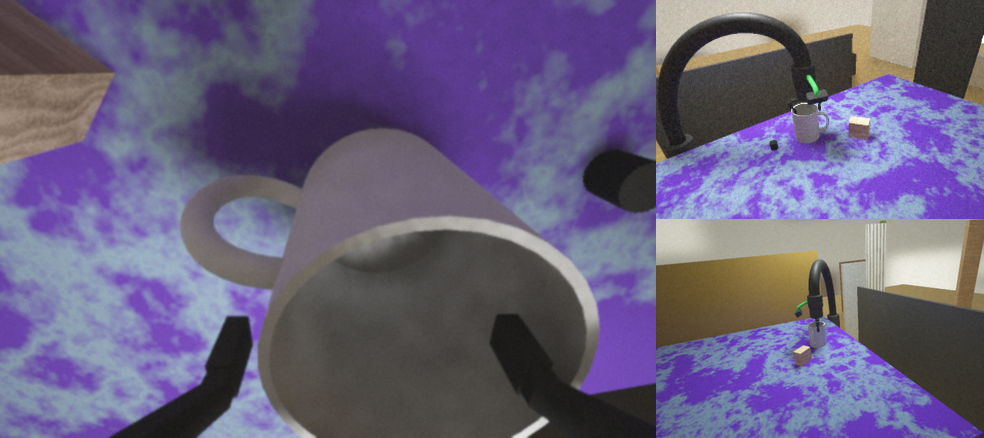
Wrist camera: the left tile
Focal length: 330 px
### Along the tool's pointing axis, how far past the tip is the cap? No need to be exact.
0.06m

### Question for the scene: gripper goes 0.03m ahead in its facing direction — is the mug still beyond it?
Yes

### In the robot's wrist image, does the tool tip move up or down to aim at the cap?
Up

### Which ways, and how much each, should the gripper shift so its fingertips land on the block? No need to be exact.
0.12m left, then 0.07m up, then 0.04m forward

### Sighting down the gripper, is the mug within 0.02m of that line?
No

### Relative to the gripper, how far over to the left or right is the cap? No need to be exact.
0.12m right

